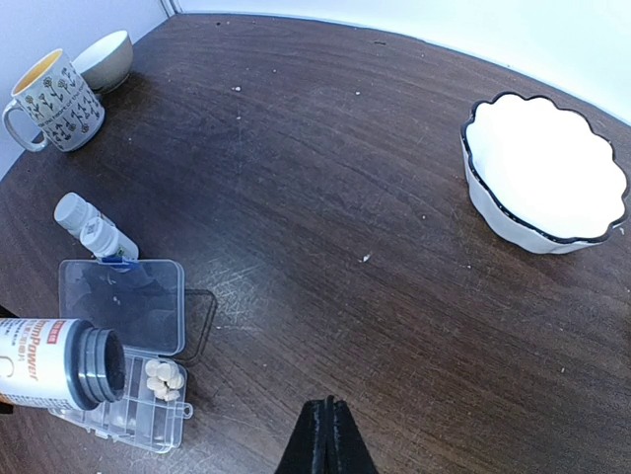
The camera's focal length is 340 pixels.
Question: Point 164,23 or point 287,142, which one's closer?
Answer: Point 287,142.

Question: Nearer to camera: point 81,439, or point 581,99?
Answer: Point 81,439.

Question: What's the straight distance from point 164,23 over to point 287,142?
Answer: About 19.8 inches.

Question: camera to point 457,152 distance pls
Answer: About 10.3 inches.

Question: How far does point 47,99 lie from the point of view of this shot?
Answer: About 11.1 inches.

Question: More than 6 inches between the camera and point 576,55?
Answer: Yes.

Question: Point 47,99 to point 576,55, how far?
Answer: About 24.1 inches.

